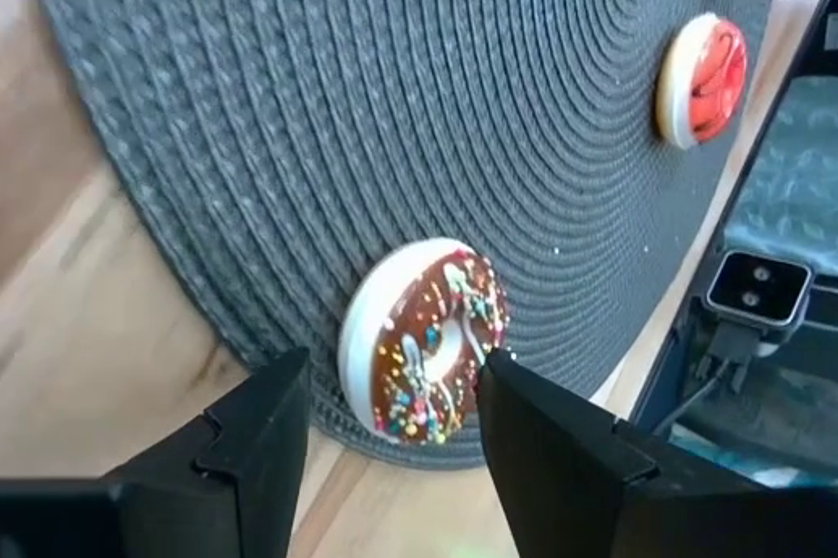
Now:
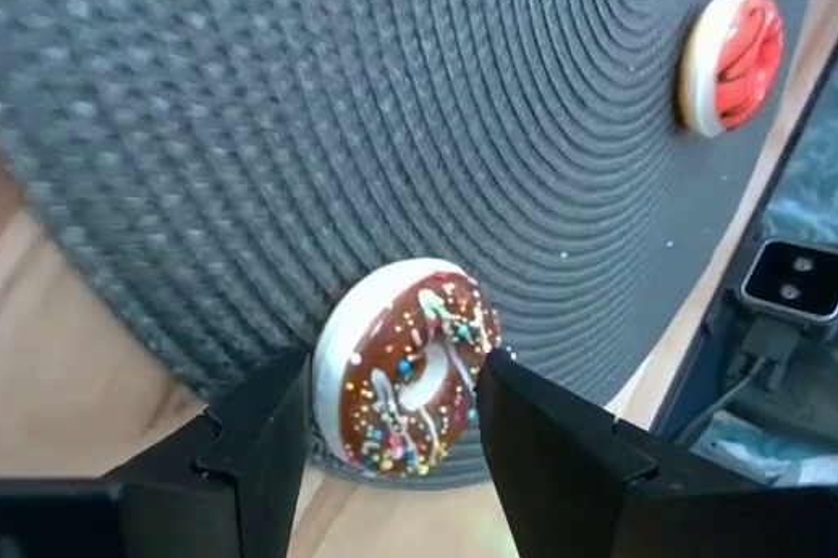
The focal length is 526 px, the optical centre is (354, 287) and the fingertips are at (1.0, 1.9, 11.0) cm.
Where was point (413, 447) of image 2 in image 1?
[434, 414]
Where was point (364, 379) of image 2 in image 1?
[396, 343]
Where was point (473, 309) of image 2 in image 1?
[488, 287]
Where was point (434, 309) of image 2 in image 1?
[457, 283]
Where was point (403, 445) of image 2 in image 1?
[426, 411]
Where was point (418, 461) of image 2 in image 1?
[437, 429]
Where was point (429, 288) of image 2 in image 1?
[453, 263]
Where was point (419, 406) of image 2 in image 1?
[437, 378]
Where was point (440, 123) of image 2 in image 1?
[457, 118]
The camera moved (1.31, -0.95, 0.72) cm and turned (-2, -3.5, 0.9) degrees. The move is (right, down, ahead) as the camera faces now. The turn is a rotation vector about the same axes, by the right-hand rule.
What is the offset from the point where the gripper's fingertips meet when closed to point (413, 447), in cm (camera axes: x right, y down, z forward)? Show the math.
Same point in image 1: (434, 414)
Lens distortion: small
Without the rotation = (434, 414) rotated by (2, 3.5, -0.9) degrees = (468, 395)
Shift in x = 468 − 413 = 55 px
Pixels from centre = 468 − 354 = 114 px
Depth = (focal length × move right − pixels from centre × move ahead) ÷ shift = (526 × 1.31 − 114 × 0.72) ÷ 55 = (689.06 − 82.08) ÷ 55 = 606.98 ÷ 55 = 11.0 cm
Right of the camera = (x − centre x) × depth ÷ focal length = (413 − 354) × 11.0 ÷ 526 = 1.2 cm
Down from the camera = (y − centre y) × depth ÷ focal length = (447 − 287) × 11.0 ÷ 526 = 3.3 cm
Offset = (right, down, depth) − fingertips = (1.2, 3.3, 11.0) − (1.0, 1.9, 11.0) = (0.2, 1.4, 0.0) cm
Between the fingers? maybe
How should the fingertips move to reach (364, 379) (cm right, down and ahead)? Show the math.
Same point in image 1: (396, 343)
Lens distortion: small
Without the rotation = (396, 343) rotated by (2, 3.5, -0.9) degrees = (429, 324)
Shift in x = 429 − 364 = 65 px
Pixels from centre = 429 − 354 = 75 px
Depth = (focal length × move right − pixels from centre × move ahead) ÷ shift = (526 × 1.31 − 75 × 0.72) ÷ 65 = (689.06 − 54) ÷ 65 = 635.06 ÷ 65 = 9.8 cm
Right of the camera = (x − centre x) × depth ÷ focal length = (364 − 354) × 9.8 ÷ 526 = 0.2 cm
Down from the camera = (y − centre y) × depth ÷ focal length = (379 − 287) × 9.8 ÷ 526 = 1.7 cm
Offset = (right, down, depth) − fingertips = (0.2, 1.7, 9.8) − (1.0, 1.9, 11.0) = (-0.8, -0.2, -1.2) cm
Between the fingers? yes
